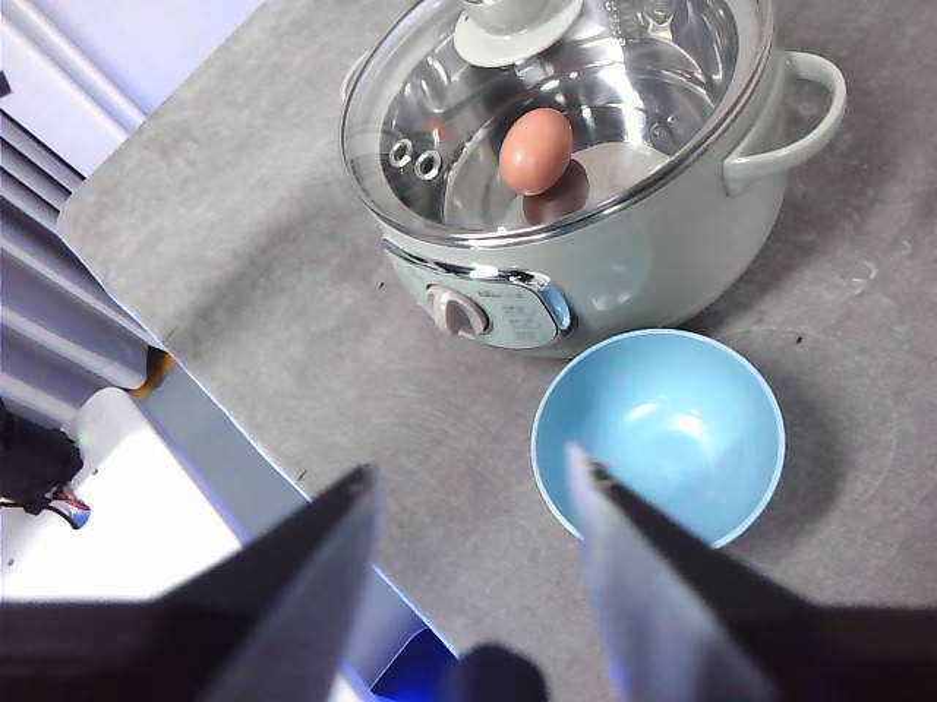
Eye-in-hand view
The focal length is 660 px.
If the blue bowl near (x=665, y=405) were knocked straight sideways toward the closer of the photo's left and right edges, which edge would it head for, left or right?
A: right
B: left
A
If a tool sits on the left side of the lid in the camera's view and pushes it sideways, will the lid move away from the gripper?
A: no
B: yes
B
Rotating the image by a full turn, which half holds the lid, right or left?
A: left
B: right
B
